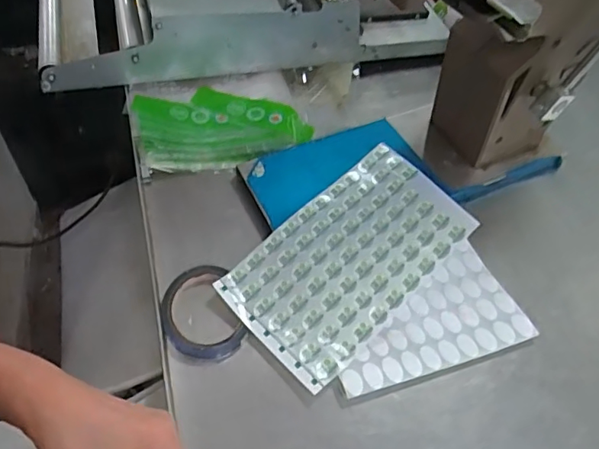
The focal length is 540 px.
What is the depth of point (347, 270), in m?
0.560
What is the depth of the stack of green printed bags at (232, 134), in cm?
67.2
